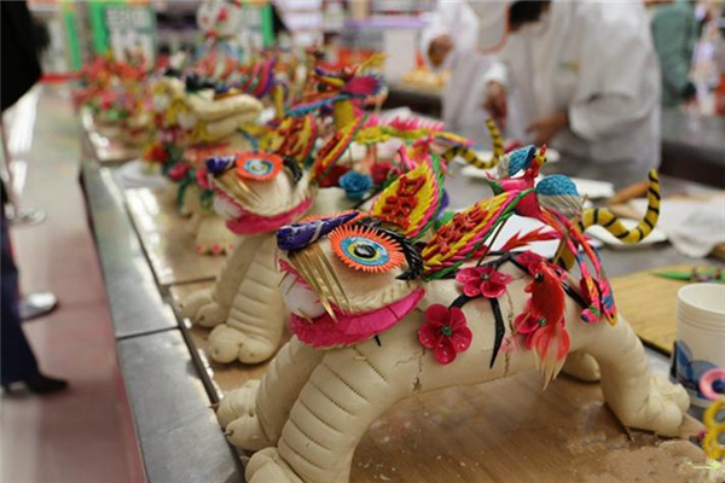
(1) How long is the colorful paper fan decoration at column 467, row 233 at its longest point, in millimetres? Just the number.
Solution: 99
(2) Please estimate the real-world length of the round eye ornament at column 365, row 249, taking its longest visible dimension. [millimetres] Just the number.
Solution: 58
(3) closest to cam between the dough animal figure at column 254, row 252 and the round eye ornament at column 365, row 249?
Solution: round eye ornament
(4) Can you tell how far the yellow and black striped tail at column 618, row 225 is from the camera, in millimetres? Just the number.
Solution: 788
